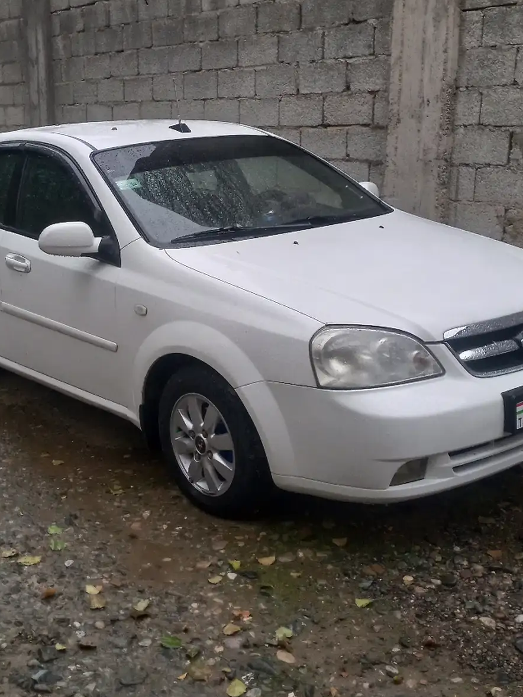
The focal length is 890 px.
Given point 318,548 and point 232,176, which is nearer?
point 318,548

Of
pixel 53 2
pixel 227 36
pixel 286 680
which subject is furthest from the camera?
pixel 53 2

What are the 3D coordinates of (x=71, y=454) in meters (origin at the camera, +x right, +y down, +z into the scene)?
(-0.95, 0.53, 4.42)

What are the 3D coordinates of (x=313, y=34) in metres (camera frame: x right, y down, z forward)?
(0.38, -2.34, 6.57)

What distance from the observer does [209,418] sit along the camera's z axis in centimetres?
355

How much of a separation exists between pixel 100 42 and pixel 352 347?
21.2ft

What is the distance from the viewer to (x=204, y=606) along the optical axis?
312cm

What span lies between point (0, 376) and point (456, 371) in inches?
133

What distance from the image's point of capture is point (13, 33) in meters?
9.73

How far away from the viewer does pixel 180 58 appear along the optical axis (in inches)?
302

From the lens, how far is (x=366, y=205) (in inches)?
178

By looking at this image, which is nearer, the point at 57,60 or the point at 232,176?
the point at 232,176

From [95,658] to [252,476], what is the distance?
916 millimetres

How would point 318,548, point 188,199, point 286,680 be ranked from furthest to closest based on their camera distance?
point 188,199, point 318,548, point 286,680

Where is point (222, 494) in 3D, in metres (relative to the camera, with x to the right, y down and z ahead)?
(-0.16, 0.58, 3.56)

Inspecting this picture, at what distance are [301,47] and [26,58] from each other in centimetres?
418

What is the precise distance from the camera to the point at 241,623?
3027 millimetres

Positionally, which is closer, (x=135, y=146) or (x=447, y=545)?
(x=447, y=545)

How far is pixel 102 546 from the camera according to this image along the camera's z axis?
11.6 feet

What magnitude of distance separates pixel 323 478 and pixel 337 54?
4.15m

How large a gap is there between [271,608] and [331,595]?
0.23 metres

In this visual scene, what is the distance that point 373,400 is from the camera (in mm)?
3077

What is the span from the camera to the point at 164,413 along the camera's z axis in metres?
3.73
